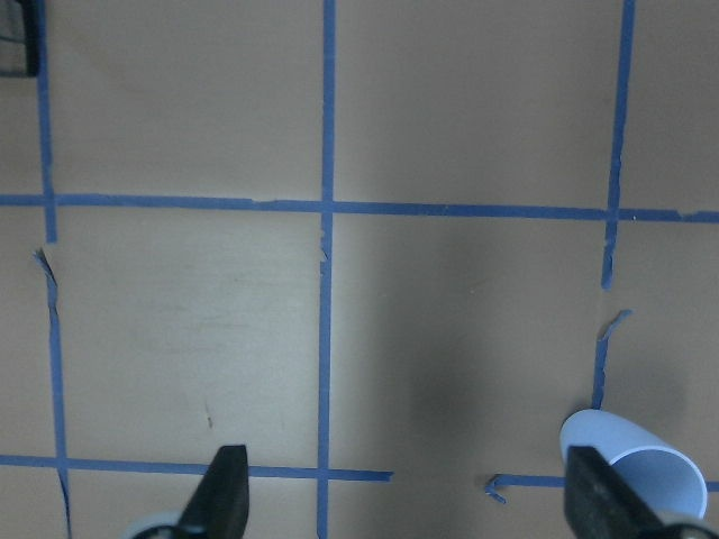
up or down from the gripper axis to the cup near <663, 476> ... down
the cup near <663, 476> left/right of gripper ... right
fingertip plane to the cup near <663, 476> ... 22.5 centimetres
